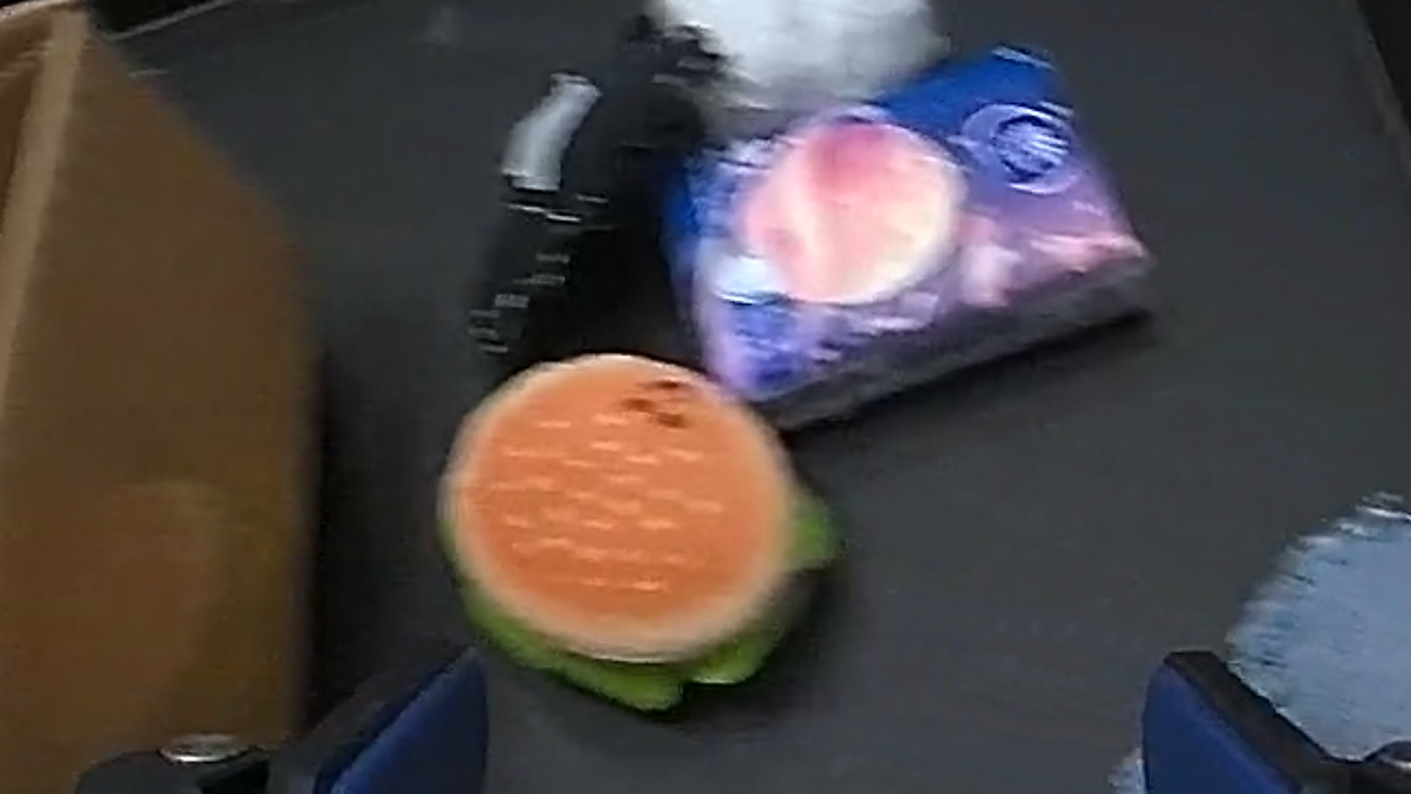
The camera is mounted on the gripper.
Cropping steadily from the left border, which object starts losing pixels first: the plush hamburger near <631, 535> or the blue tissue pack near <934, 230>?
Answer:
the plush hamburger
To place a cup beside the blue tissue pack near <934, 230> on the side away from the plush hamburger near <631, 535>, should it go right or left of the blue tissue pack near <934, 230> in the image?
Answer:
right
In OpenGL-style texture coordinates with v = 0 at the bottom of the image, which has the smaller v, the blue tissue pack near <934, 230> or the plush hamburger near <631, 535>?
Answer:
the plush hamburger
